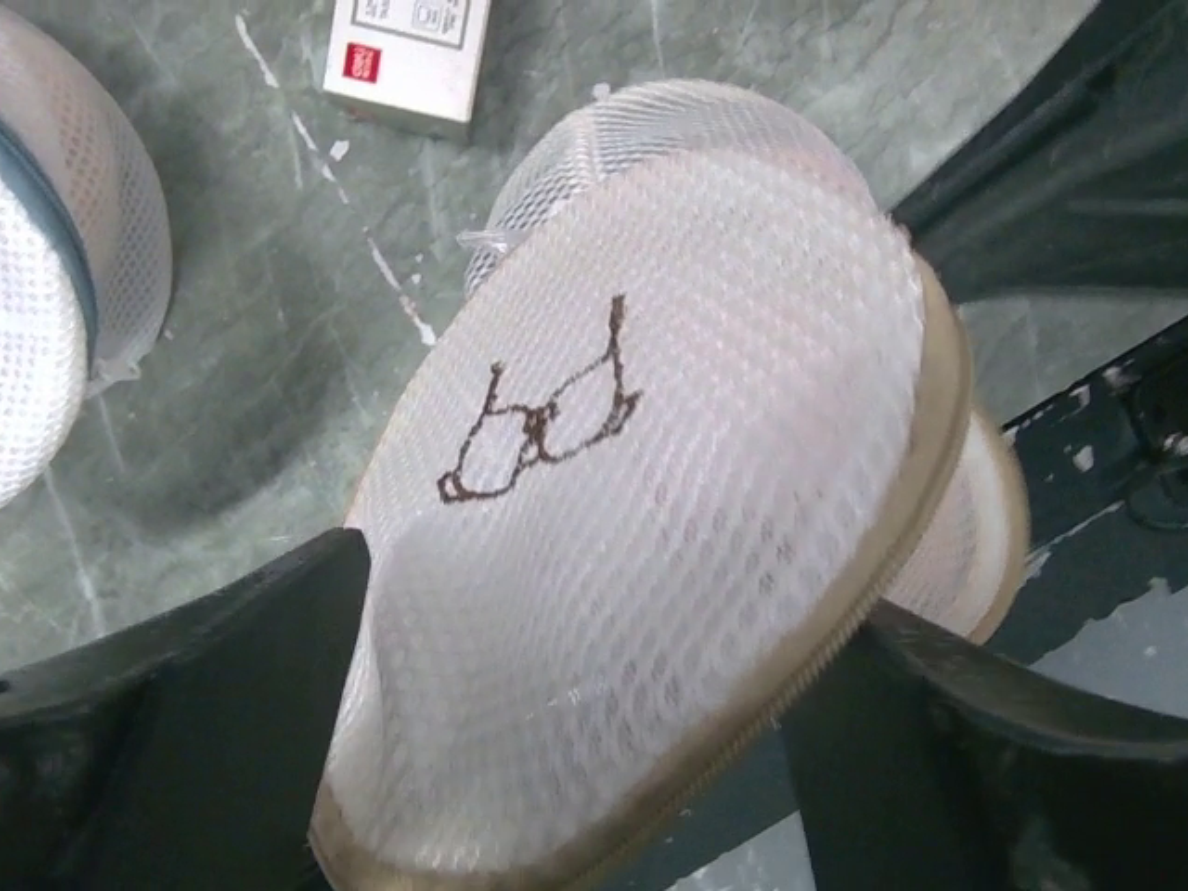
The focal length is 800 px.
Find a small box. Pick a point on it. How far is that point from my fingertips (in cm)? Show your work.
Where the fingertips would meet: at (560, 544), depth ≈ 14.9 cm
Small box: at (407, 45), depth ≈ 29.6 cm
Ahead = object depth − fingertip depth = 29.6 − 14.9 = 14.7 cm
Right of the fingertips ≈ -6.3 cm
Down from the fingertips ≈ -16.8 cm
Straight-line distance = √(ahead² + right² + down²) = √(14.7² + (-6.3)² + (-16.8)²) = 23.2 cm
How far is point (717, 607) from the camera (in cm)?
9.8
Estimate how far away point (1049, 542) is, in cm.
38.9
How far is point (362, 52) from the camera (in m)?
0.295
